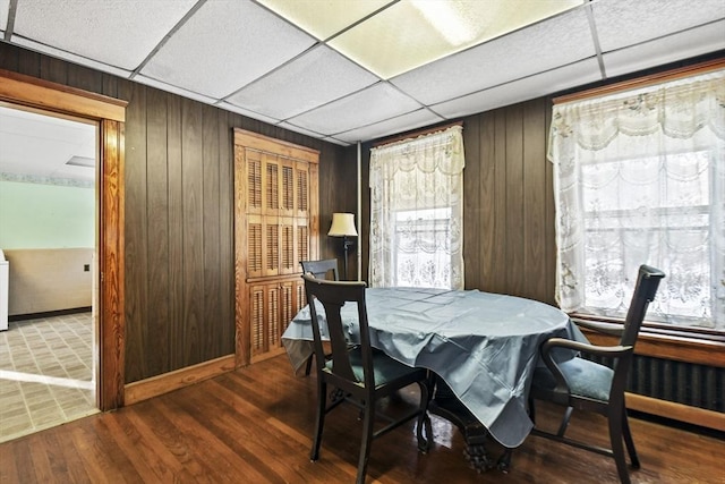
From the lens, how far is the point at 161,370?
8.87ft

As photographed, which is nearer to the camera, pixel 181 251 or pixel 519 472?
pixel 519 472

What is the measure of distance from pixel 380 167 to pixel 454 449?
2944mm

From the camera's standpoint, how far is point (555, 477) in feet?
5.56

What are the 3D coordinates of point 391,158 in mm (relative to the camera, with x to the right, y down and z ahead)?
(338, -980, 3857)

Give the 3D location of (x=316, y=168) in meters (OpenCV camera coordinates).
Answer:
(-0.56, -0.90, 4.04)

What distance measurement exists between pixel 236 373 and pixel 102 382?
1.02 metres

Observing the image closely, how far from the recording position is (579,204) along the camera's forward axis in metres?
2.67

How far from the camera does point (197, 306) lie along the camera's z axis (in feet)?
9.66

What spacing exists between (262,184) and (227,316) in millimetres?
1377

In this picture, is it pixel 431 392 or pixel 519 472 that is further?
pixel 431 392

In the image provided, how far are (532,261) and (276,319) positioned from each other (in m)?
2.61

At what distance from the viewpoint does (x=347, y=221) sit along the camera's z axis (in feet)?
12.8

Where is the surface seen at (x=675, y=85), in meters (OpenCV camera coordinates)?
(2.19, -1.09, 2.31)

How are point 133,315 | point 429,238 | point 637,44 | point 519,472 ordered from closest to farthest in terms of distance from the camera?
point 519,472 → point 637,44 → point 133,315 → point 429,238

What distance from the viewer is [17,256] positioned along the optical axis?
5.20 metres

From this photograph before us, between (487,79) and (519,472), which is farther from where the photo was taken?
(487,79)

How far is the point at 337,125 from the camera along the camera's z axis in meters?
3.57

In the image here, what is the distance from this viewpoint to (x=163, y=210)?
2729 mm

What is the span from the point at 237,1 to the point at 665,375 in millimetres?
3493

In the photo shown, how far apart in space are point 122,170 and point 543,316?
307 cm

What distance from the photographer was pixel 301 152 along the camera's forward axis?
151 inches

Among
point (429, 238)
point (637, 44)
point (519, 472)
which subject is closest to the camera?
point (519, 472)
